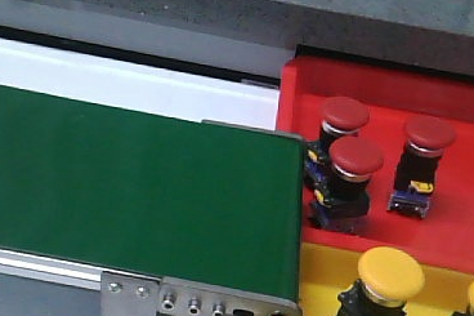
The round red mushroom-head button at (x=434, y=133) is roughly 0.036 meters across.
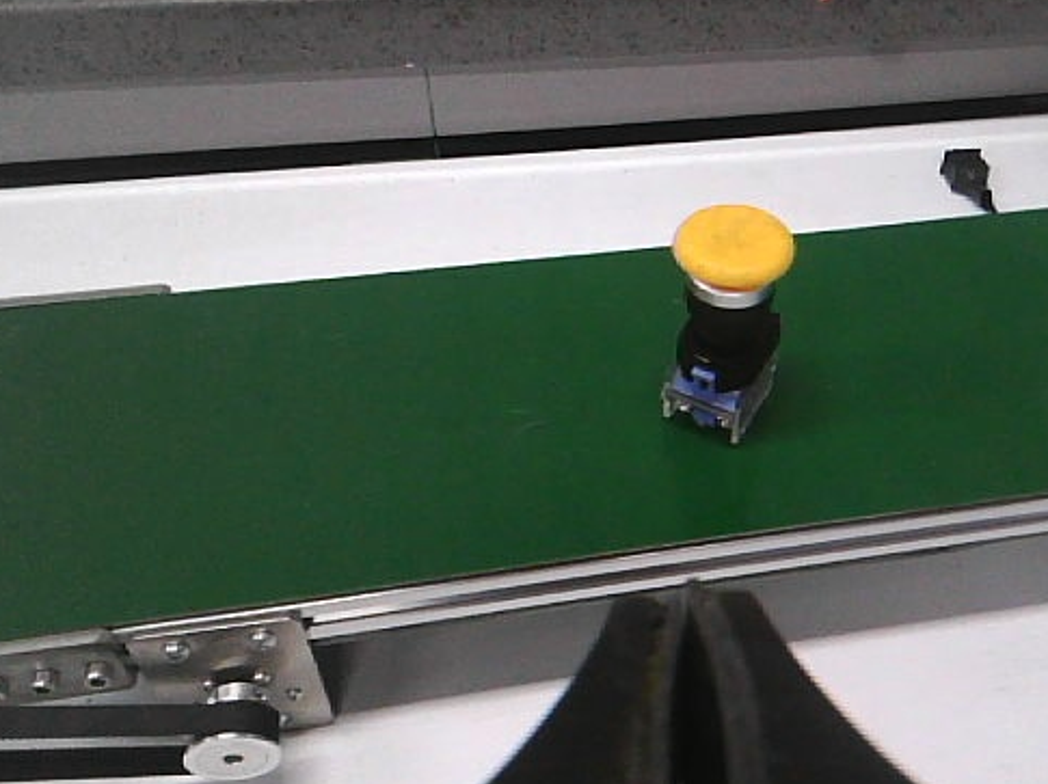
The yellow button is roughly 0.036 meters across.
